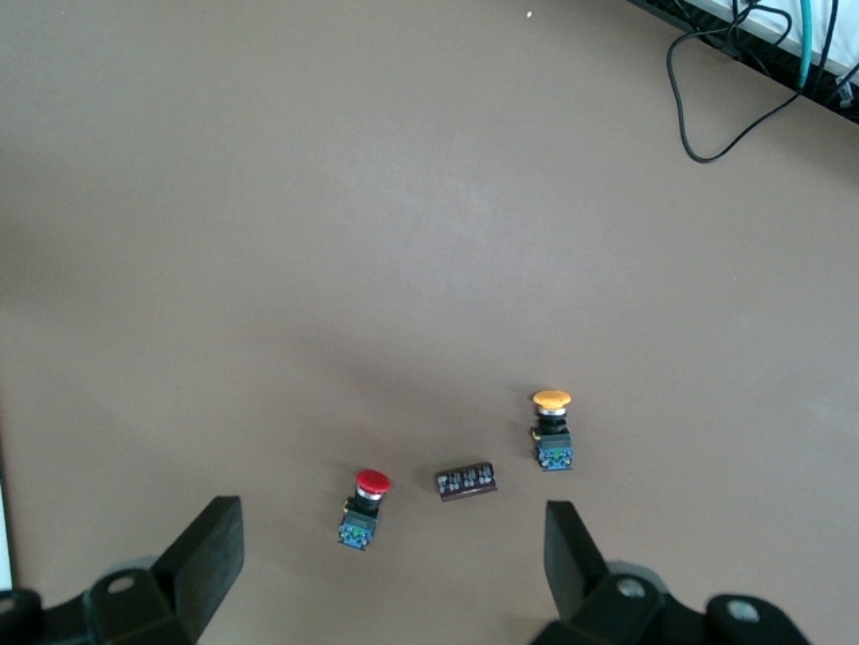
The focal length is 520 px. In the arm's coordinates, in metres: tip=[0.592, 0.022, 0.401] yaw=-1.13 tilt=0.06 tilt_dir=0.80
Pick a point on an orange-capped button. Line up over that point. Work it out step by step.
Orange-capped button: pixel (549, 432)
Where the gripper would land: (427, 357)
Offset right in the image ~ 0.127 m
Offset up in the image ~ -0.077 m
Image right, in the arm's axes = (cos(yaw), sin(yaw)) = (cos(-1.13), sin(-1.13)) = (0.427, -0.904)
Image up, in the arm's axes = (-sin(yaw), cos(yaw)) = (0.904, 0.427)
Move = offset right * image right + offset up * image up = 0.127 * (0.427, -0.904) + (-0.077) * (0.904, 0.427) = (-0.015, -0.148) m
New position = tip + move = (0.592, 0.022) + (-0.015, -0.148) = (0.577, -0.126) m
Distance to move = sqrt((-0.015)**2 + (-0.148)**2) = 0.149 m
Lined up to begin with (within 0.02 m)? 0.149 >= 0.02, so no
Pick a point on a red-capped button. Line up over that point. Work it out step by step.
Red-capped button: pixel (365, 507)
Where the gripper would land: (427, 357)
Offset right in the image ~ -0.068 m
Offset up in the image ~ -0.157 m
Image right, in the arm's axes = (cos(yaw), sin(yaw)) = (cos(-1.13), sin(-1.13)) = (0.427, -0.904)
Image up, in the arm's axes = (-sin(yaw), cos(yaw)) = (0.904, 0.427)
Move = offset right * image right + offset up * image up = -0.068 * (0.427, -0.904) + (-0.157) * (0.904, 0.427) = (-0.171, -0.006) m
New position = tip + move = (0.592, 0.022) + (-0.171, -0.006) = (0.421, 0.016) m
Distance to move = sqrt((-0.171)**2 + (-0.006)**2) = 0.171 m
Lined up to begin with (within 0.02 m)? 0.171 >= 0.02, so no
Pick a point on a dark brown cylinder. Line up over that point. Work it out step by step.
Dark brown cylinder: pixel (467, 479)
Where the gripper would land: (427, 357)
Offset right in the image ~ 0.040 m
Offset up in the image ~ -0.127 m
Image right, in the arm's axes = (cos(yaw), sin(yaw)) = (cos(-1.13), sin(-1.13)) = (0.427, -0.904)
Image up, in the arm's axes = (-sin(yaw), cos(yaw)) = (0.904, 0.427)
Move = offset right * image right + offset up * image up = 0.040 * (0.427, -0.904) + (-0.127) * (0.904, 0.427) = (-0.098, -0.090) m
New position = tip + move = (0.592, 0.022) + (-0.098, -0.090) = (0.494, -0.068) m
Distance to move = sqrt((-0.098)**2 + (-0.090)**2) = 0.133 m
Lined up to begin with (within 0.02 m)? 0.133 >= 0.02, so no
